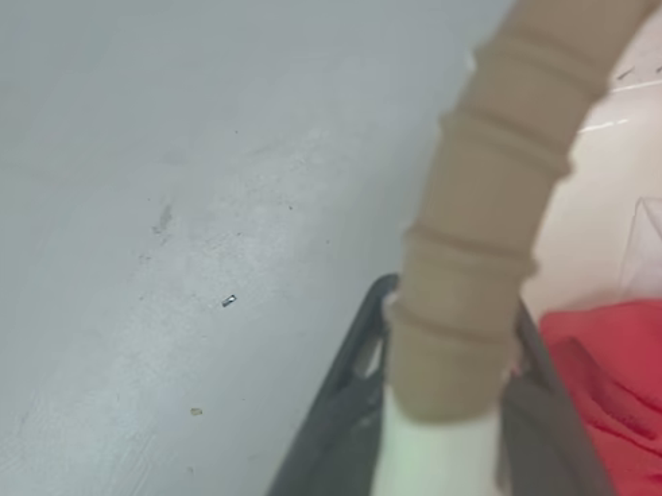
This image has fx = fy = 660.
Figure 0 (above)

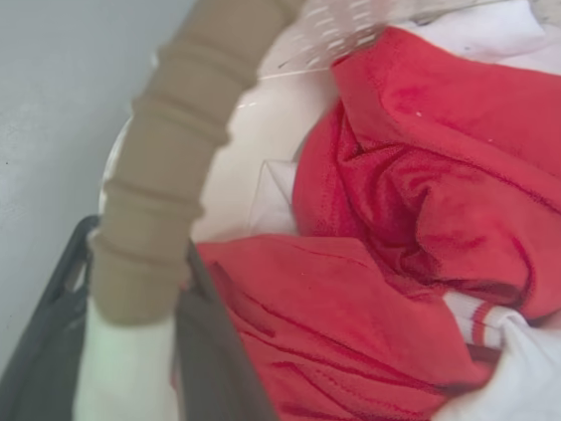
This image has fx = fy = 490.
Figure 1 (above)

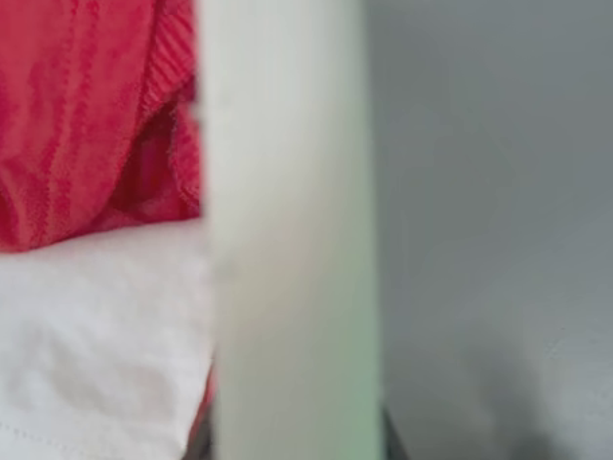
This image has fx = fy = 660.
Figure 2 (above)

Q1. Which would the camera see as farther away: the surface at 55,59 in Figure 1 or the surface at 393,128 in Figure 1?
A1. the surface at 55,59 in Figure 1

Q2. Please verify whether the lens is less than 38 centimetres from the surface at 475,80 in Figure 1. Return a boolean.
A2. True

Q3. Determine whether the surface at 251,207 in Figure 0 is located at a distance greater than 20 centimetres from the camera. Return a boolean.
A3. True

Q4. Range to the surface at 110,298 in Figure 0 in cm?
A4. Roughly 48.3 centimetres.

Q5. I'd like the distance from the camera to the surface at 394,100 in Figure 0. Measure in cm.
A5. Its depth is about 46.0 centimetres.

